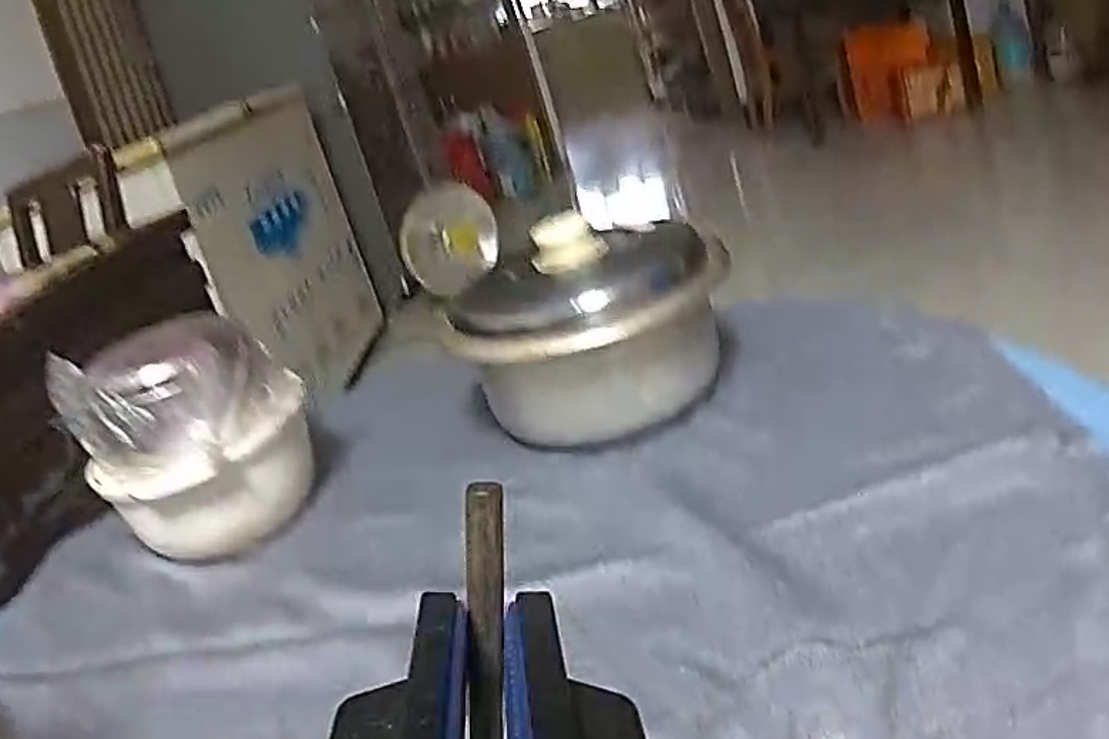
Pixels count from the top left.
Does the metal pot at pixel [588, 338] fit in 0.4 m of space side to side? (Y/N)
Y
I'd like the distance from the camera to the metal pot at pixel [588, 338]. Give it in metres. Just the number.
0.555
